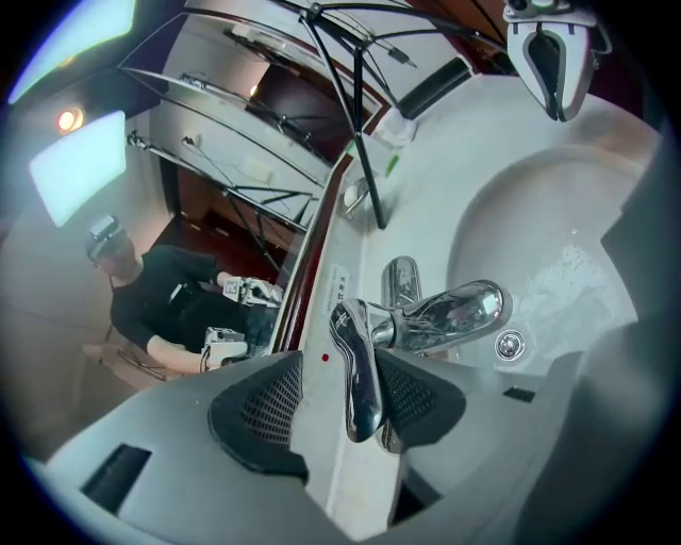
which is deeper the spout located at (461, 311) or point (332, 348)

point (332, 348)

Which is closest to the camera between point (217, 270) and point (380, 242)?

point (380, 242)

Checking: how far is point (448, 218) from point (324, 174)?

67.6 centimetres

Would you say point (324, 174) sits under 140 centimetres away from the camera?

yep

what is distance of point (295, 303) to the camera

21.4 centimetres

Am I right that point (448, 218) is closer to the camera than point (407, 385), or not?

nope

